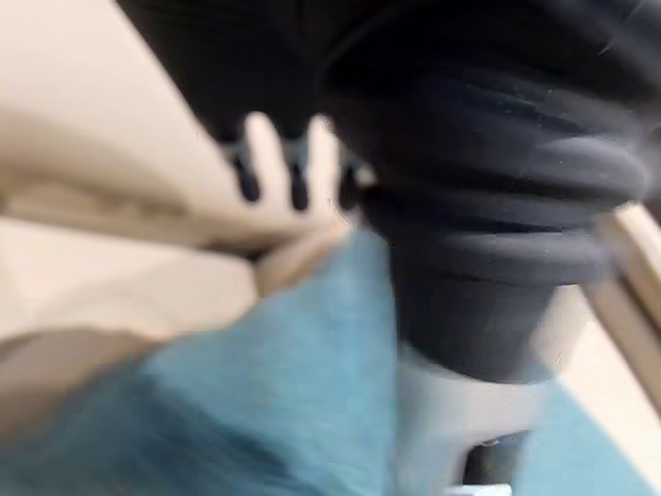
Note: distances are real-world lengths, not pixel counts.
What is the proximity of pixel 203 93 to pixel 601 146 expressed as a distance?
0.400 feet

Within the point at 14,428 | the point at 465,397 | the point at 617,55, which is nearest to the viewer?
the point at 617,55

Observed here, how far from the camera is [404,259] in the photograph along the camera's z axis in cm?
7.0

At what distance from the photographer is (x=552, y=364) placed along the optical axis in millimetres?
74

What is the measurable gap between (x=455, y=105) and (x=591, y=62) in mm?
23

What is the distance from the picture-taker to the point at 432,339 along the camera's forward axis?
0.073 meters

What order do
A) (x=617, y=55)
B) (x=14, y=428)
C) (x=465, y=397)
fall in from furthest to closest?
(x=14, y=428)
(x=465, y=397)
(x=617, y=55)

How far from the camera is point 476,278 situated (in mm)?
64

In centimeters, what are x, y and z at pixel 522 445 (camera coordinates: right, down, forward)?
(4.6, 4.4, 8.0)

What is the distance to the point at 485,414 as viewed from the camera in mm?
75

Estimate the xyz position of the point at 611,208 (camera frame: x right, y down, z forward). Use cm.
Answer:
(5.2, -1.1, 6.2)

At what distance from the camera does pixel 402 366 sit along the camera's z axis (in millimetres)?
78

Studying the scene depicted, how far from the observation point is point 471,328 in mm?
69

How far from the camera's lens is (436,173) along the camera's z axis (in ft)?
0.201

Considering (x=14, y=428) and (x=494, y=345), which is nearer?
(x=494, y=345)

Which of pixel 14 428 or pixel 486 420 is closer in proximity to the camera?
pixel 486 420

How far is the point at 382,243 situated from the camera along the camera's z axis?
7.1 centimetres

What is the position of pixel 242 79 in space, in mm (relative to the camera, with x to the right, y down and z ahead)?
(-33, -65, 112)

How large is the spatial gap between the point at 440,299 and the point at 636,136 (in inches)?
1.86

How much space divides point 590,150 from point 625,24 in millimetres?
19

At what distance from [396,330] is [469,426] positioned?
0.028 metres

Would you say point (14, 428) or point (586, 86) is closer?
point (586, 86)
